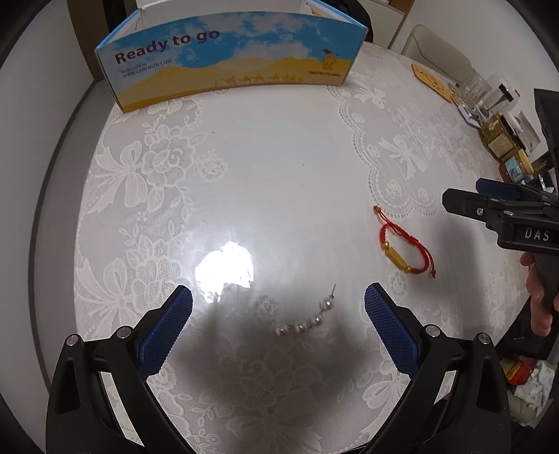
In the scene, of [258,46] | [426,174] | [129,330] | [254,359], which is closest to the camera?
[129,330]

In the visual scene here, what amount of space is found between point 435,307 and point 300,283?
0.170 m

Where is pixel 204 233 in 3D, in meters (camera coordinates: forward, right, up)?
(0.182, -0.064, -0.003)

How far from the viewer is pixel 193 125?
217 mm

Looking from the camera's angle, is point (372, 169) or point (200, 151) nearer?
point (200, 151)

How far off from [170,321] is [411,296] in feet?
0.724

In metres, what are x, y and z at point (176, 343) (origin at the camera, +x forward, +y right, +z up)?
(0.149, -0.086, -0.097)

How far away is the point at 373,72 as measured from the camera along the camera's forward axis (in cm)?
32.5

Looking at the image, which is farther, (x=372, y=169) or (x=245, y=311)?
(x=372, y=169)

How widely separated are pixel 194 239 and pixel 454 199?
8.46 inches

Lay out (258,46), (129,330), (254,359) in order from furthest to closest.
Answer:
(258,46) > (254,359) > (129,330)

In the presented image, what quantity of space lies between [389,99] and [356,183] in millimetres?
229

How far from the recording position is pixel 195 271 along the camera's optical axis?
0.171m

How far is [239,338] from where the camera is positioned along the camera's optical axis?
159 mm

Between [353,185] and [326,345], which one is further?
[353,185]

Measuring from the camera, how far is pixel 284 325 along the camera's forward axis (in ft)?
0.548

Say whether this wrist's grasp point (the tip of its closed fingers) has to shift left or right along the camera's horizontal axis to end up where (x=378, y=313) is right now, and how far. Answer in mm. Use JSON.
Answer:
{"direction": "right", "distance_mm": 52}

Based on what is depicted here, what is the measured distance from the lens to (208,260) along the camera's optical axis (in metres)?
0.175

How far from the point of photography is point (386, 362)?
0.540 feet

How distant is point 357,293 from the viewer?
0.602ft

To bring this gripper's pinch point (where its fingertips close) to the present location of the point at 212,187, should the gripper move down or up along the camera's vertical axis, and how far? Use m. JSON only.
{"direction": "up", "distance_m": 0.075}

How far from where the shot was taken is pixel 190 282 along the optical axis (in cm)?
16.7

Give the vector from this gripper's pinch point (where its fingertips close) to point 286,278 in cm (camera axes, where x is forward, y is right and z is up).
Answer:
(5.0, 0.8, -0.7)

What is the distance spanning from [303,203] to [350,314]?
0.373 ft

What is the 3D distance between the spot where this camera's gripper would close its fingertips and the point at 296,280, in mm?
53

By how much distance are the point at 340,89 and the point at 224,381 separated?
0.403 metres

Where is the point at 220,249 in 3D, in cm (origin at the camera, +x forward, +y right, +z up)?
(18.0, -4.9, -1.7)
